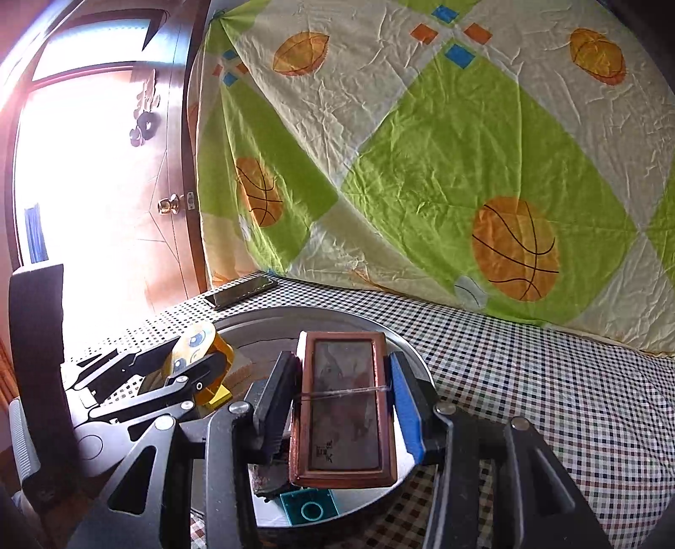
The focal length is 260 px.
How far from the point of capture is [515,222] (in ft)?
1.004

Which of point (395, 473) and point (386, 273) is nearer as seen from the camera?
point (395, 473)

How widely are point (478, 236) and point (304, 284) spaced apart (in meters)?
0.370

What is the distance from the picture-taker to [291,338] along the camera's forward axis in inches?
13.24

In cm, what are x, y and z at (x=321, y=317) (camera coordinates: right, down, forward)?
(-2.4, 3.3, 31.8)

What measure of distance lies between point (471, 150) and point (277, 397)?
0.385 meters

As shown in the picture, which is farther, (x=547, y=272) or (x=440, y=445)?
(x=547, y=272)

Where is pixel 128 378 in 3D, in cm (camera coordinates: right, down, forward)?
(-15.7, 6.4, 13.5)

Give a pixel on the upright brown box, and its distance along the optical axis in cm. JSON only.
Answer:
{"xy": [343, 405], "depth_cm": 9.9}

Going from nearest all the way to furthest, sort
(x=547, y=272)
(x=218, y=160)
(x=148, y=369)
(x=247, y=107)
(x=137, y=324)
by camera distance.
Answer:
(x=148, y=369)
(x=547, y=272)
(x=137, y=324)
(x=247, y=107)
(x=218, y=160)

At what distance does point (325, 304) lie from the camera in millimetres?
474

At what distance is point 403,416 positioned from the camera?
0.084 metres

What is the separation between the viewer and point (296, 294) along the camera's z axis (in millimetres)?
517

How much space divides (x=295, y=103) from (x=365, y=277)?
1.232 feet

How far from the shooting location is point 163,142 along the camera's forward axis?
0.603 meters

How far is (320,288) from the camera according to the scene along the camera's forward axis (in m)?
0.544

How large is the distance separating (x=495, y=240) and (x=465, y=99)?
0.221 metres

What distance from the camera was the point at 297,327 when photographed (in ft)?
1.083
